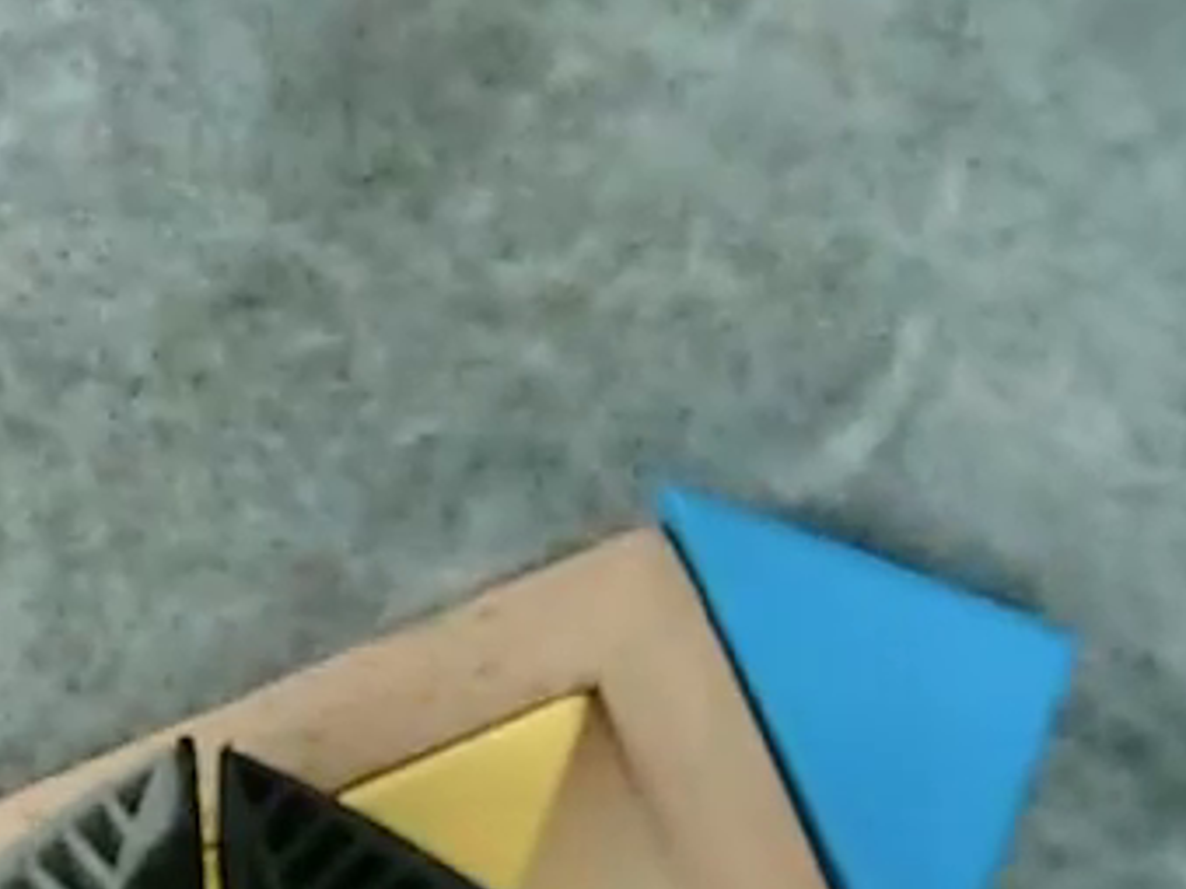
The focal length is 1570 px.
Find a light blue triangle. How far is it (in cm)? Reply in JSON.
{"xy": [865, 705], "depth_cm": 11.6}
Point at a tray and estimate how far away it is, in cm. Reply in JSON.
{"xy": [411, 663], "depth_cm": 12.0}
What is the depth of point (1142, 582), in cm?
11.6
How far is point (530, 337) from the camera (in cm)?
12.0
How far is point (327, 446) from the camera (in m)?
0.122
